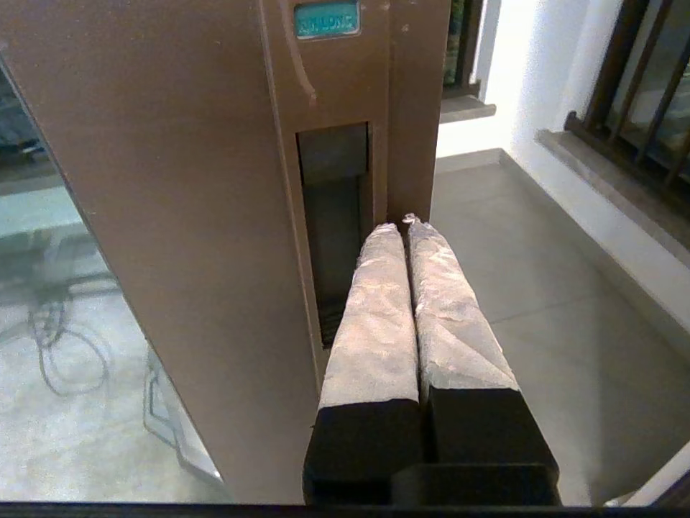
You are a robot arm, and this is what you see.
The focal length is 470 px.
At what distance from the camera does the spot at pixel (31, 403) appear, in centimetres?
About 128.8 cm.
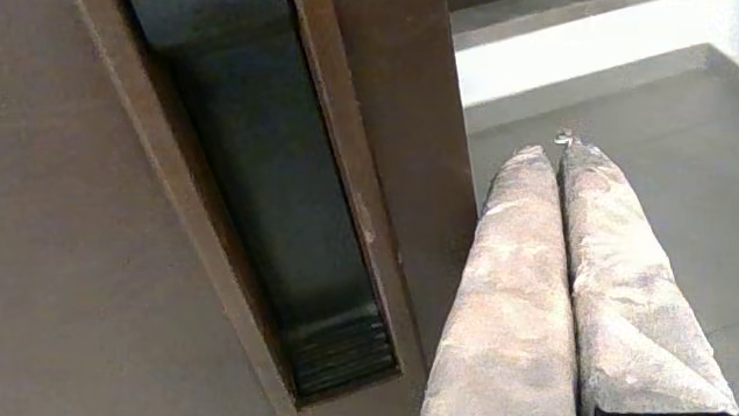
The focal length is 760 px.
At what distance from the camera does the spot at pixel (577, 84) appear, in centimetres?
About 201.8 cm.
